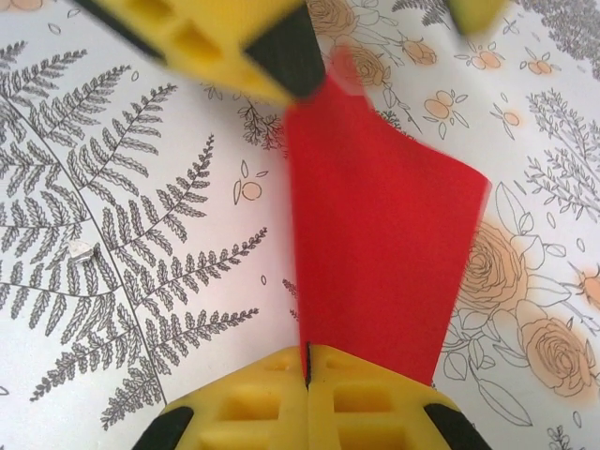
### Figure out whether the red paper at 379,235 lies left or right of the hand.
right

